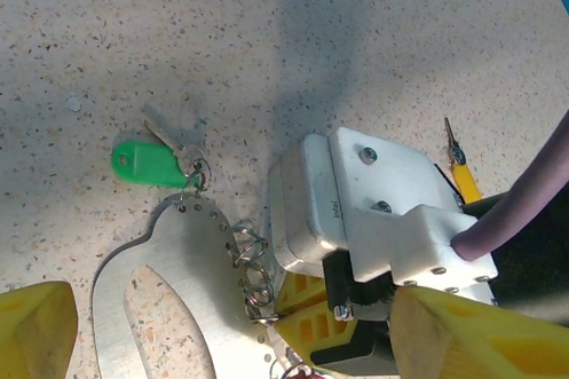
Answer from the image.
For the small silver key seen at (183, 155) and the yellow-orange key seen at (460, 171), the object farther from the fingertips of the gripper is the yellow-orange key.
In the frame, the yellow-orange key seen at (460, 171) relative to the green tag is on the right.
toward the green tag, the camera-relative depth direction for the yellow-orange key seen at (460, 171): closer
